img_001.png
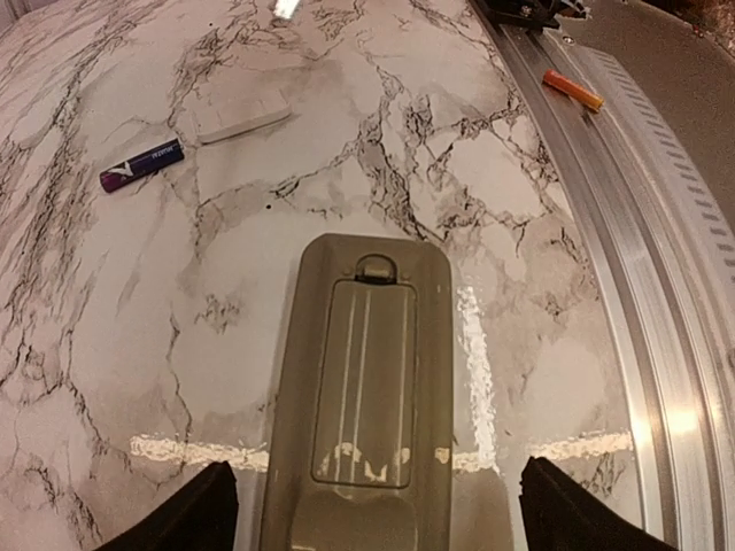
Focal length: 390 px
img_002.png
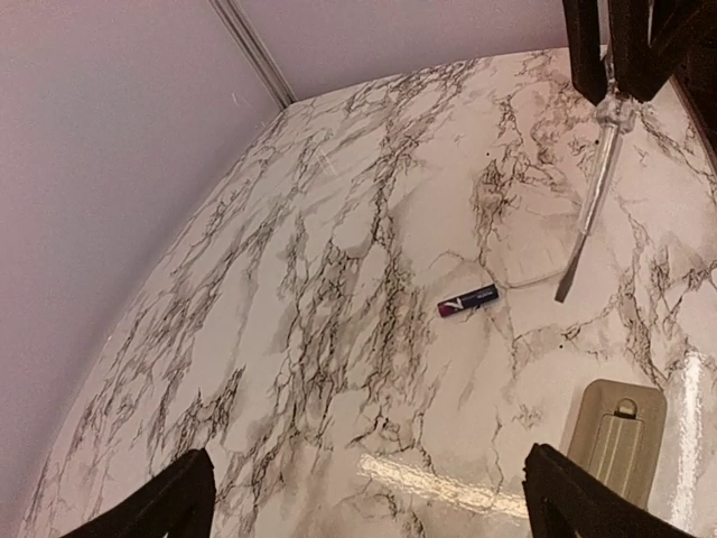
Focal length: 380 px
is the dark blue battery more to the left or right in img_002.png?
Right.
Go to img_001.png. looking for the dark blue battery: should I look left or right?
Left.
